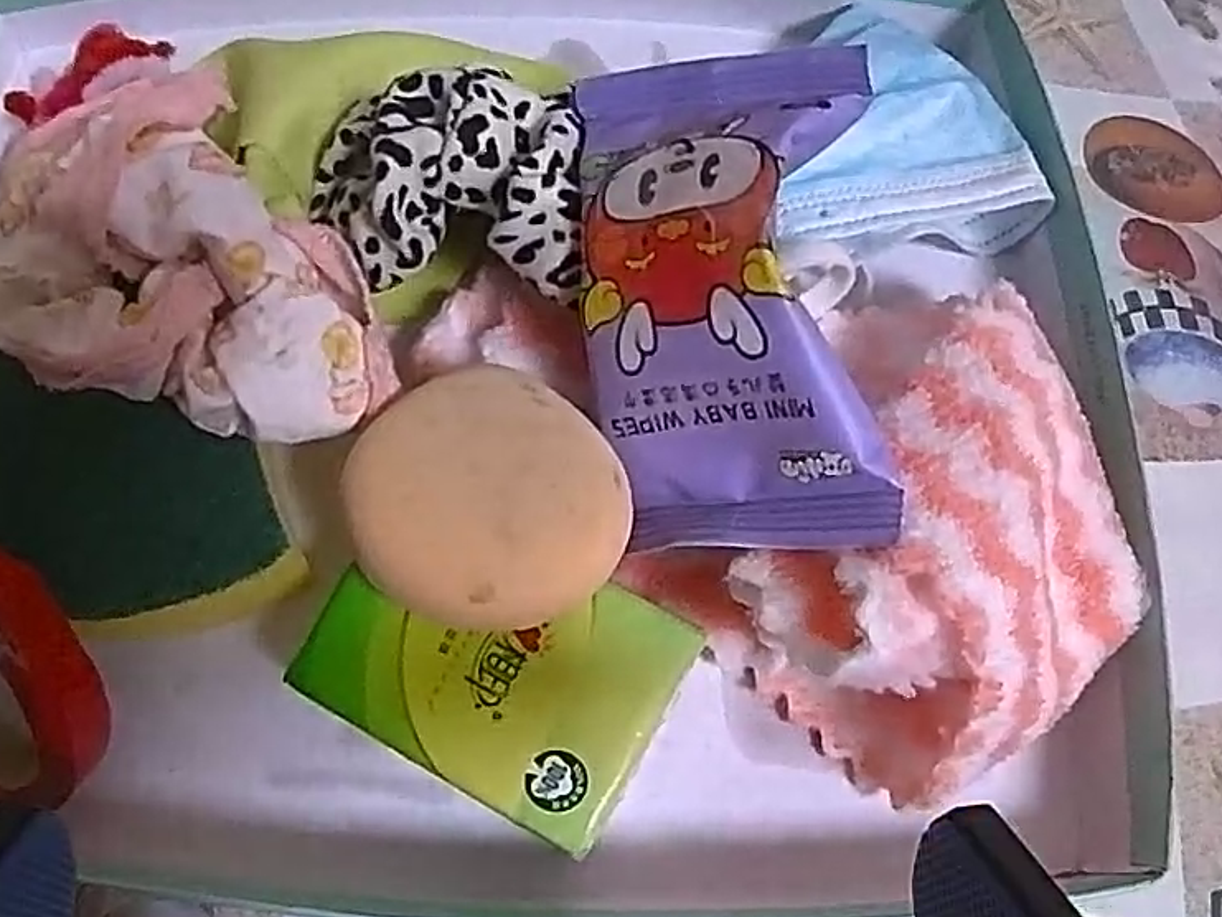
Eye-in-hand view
Operator: Is pulling the flat green tissue pack to the right in the photo a way to move it away from the fluffy orange-and-white striped sock at (947, 587)?
Robot: no
Operator: If you removed whichever of the flat green tissue pack or the pale blue face mask is further right in the image, which would remain?
Robot: the flat green tissue pack
Operator: Mirror the photo across its vertical centre line. From the pale blue face mask, which way is the black-and-white spotted fabric scrunchie now, left or right?
Robot: right
Operator: If you crop this photo from the top edge downward, is the round beige makeup sponge the last of the two to be cut away, compared with the pale blue face mask?
Robot: yes
Operator: Between the fluffy orange-and-white striped sock at (947, 587) and the round beige makeup sponge, which has the larger pixel column number, counting from the image's left edge: the fluffy orange-and-white striped sock at (947, 587) or the round beige makeup sponge?
Robot: the fluffy orange-and-white striped sock
Operator: If the picture loses rows of pixels from its bottom, does the round beige makeup sponge outlast the flat green tissue pack?
Robot: yes
